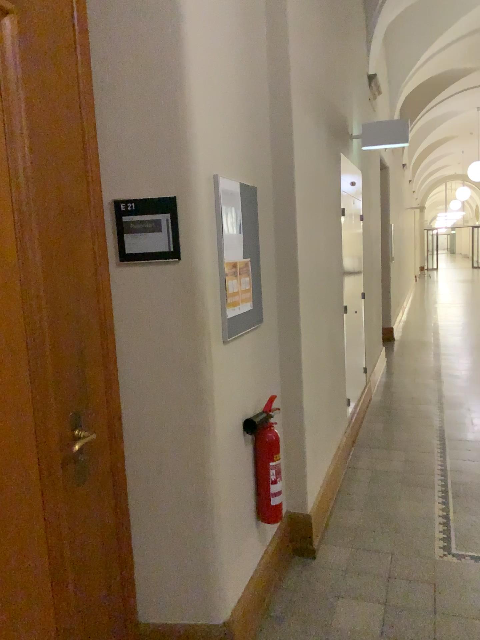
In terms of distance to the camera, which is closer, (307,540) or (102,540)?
(102,540)

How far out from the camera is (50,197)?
4.99 feet

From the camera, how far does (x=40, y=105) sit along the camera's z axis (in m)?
1.49

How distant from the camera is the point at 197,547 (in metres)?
1.89

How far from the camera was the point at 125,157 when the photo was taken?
175cm

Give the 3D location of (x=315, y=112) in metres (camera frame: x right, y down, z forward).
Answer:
(0.45, -1.18, 3.12)

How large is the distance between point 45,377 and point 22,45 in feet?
2.97

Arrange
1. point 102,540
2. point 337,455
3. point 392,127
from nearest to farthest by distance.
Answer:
point 102,540 → point 337,455 → point 392,127

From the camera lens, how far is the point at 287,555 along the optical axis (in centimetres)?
263

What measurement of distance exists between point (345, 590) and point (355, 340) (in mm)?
2506

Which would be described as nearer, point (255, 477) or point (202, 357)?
point (202, 357)

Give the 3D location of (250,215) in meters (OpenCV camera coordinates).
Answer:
(0.05, -0.41, 2.22)

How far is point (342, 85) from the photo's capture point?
12.7 ft

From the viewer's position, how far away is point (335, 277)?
3463 millimetres

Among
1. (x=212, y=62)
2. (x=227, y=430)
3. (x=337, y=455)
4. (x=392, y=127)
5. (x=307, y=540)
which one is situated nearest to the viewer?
(x=212, y=62)

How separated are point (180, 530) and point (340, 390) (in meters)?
2.05

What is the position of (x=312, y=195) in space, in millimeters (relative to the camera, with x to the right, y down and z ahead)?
(414, -664, 2982)

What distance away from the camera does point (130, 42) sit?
170cm

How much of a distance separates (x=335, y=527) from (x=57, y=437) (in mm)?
1924

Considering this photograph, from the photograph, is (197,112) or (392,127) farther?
(392,127)

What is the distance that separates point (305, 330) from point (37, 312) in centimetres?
166

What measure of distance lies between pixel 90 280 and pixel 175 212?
36 centimetres

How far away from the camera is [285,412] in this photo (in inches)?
102
